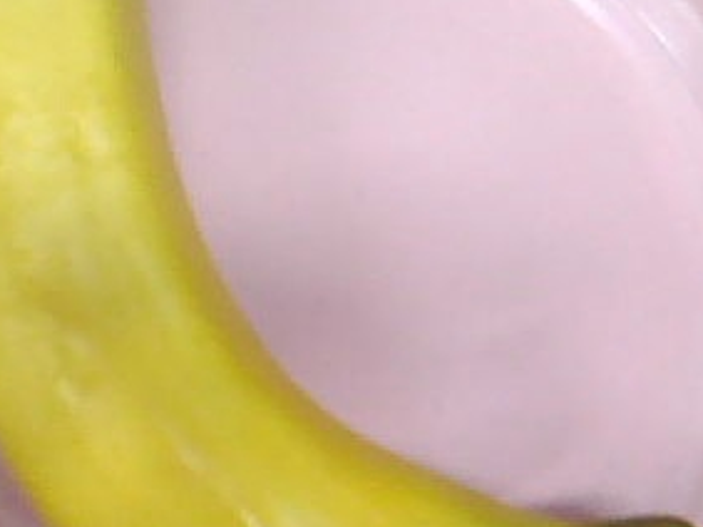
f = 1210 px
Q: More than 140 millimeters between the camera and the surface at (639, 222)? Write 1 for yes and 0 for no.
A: 1
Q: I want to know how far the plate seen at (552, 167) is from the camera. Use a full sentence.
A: Relative to the camera, the plate seen at (552, 167) sits at a depth of 228 millimeters.
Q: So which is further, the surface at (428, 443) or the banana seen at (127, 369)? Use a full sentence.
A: Comparing the banana seen at (127, 369) and the surface at (428, 443), the more distant object is the surface at (428, 443).
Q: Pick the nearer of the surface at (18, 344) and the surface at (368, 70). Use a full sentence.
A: In the comparison between the surface at (18, 344) and the surface at (368, 70), the closer to the camera is the surface at (18, 344).
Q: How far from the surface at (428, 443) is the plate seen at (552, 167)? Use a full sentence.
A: The segment joining the plate seen at (552, 167) and the surface at (428, 443) has a length of 58 millimeters.
